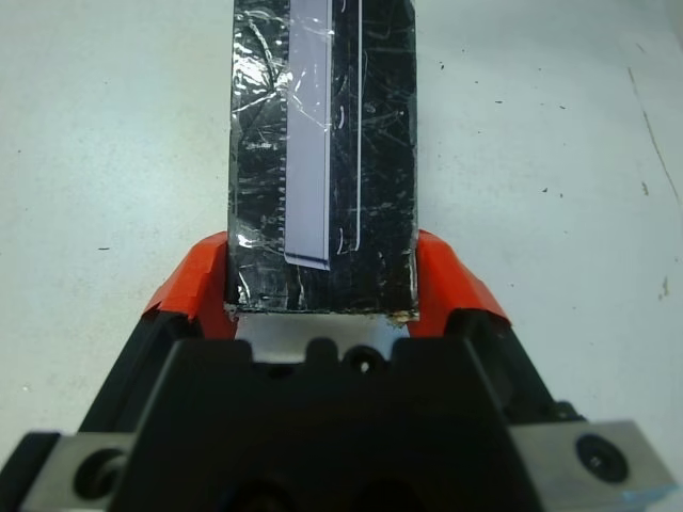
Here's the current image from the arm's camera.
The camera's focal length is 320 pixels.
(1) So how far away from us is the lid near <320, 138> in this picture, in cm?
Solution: It's about 10.5 centimeters away.
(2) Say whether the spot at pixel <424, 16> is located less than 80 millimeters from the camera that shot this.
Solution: No
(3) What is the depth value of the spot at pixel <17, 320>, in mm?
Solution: Its depth is about 126 millimeters.
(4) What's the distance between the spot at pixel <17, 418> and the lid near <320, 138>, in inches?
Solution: Roughly 6.0 inches in a straight line.
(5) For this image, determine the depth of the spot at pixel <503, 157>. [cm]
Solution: Around 16.4 centimeters.
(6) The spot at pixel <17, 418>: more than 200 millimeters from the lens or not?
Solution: No
